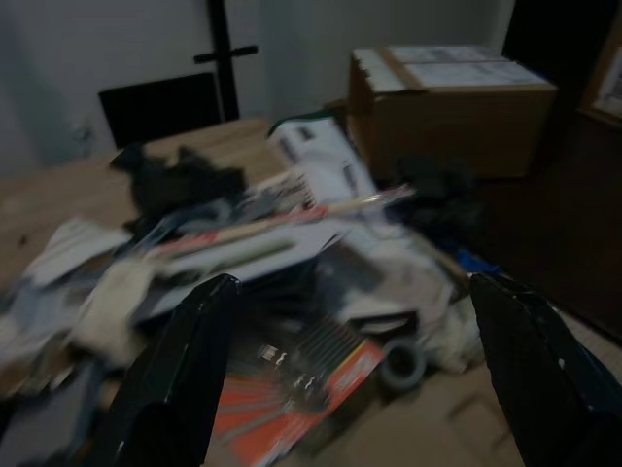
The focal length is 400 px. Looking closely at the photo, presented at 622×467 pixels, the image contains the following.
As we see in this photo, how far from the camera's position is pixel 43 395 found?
0.205 meters

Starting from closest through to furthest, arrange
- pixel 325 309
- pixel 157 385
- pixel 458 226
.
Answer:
pixel 157 385 → pixel 325 309 → pixel 458 226

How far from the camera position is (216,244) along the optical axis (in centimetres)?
27.8

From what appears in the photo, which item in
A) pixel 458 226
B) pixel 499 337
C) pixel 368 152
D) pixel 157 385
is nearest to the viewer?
pixel 157 385

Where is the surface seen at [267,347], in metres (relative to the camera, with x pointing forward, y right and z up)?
(0.234, -0.028, -0.070)

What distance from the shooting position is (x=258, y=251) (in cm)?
25.3

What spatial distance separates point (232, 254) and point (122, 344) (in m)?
0.084

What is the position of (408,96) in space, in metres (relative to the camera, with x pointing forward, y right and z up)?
(0.442, 0.106, 0.151)

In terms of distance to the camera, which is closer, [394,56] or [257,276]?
[257,276]

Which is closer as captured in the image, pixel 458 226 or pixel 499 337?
pixel 499 337

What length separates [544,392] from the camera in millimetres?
71

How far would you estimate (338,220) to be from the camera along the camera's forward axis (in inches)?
11.45

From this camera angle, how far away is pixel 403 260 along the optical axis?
0.267 metres

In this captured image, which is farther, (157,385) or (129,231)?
(129,231)

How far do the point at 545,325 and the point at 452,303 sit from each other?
0.618 feet

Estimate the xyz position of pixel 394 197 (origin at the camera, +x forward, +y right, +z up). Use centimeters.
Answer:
(31.0, 6.2, 2.6)

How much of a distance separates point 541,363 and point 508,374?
13 millimetres

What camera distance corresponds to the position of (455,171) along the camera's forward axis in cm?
34.8

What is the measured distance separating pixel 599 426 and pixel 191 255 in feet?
0.782

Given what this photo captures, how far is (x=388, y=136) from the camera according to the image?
1.529ft

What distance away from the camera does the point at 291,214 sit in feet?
0.999

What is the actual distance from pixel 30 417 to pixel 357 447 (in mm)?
170

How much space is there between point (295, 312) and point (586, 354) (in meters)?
0.202
